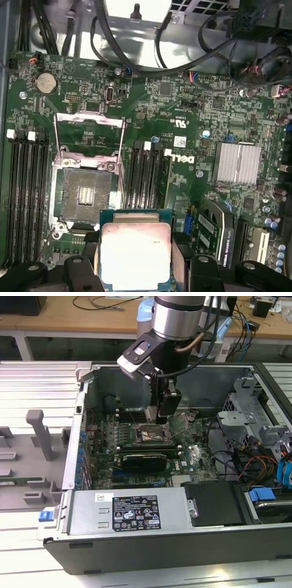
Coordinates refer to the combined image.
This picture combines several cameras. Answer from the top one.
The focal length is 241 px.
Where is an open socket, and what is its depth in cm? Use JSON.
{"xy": [85, 195], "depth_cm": 25.8}
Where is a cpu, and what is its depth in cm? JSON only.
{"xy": [135, 252], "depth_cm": 14.0}
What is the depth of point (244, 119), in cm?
26.3
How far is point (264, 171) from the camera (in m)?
0.269
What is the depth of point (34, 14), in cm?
25.8
